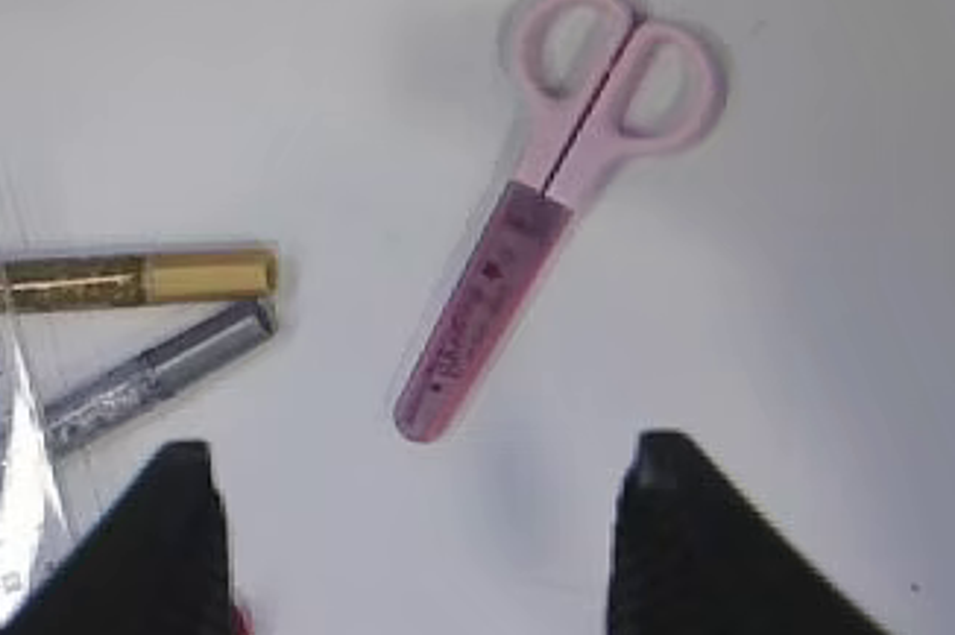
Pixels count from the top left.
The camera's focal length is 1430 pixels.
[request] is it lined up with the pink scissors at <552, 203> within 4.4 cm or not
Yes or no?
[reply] no
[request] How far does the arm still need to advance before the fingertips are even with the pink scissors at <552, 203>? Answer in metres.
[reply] 0.222
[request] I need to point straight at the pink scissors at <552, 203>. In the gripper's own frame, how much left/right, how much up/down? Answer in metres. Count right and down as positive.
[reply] (0.039, 0.081)
